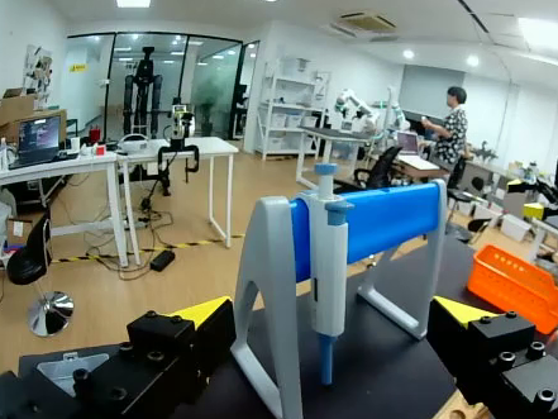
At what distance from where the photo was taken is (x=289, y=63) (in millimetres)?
4216

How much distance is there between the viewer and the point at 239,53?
510.4 centimetres

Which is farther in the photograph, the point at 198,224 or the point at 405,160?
the point at 198,224

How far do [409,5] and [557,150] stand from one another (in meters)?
3.547

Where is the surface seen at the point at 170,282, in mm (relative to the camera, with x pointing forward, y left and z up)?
(1570, 705, -458)

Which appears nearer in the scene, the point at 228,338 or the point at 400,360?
the point at 228,338

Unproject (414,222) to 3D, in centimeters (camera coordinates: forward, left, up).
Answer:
(30.9, -17.0, -1.7)

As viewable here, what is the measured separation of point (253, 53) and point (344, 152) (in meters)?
2.898

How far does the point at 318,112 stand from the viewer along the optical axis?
4.803 m

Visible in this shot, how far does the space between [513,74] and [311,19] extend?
3.652 m

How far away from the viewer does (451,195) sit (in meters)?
2.342

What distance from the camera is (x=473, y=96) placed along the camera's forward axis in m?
3.974

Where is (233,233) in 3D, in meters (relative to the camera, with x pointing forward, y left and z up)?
(2.228, 0.384, -0.200)

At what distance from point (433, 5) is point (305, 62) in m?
2.539

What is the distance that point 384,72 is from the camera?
524.7cm

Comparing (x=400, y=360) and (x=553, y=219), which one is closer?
(x=400, y=360)

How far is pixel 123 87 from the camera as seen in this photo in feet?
14.115

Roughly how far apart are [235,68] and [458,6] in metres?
4.528

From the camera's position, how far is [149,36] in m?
4.083

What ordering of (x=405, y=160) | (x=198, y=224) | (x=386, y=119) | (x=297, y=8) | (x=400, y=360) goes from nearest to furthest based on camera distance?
(x=400, y=360)
(x=405, y=160)
(x=198, y=224)
(x=386, y=119)
(x=297, y=8)

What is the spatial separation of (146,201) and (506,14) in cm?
422.5

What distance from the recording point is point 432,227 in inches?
13.43

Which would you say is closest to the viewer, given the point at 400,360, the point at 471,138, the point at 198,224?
the point at 400,360
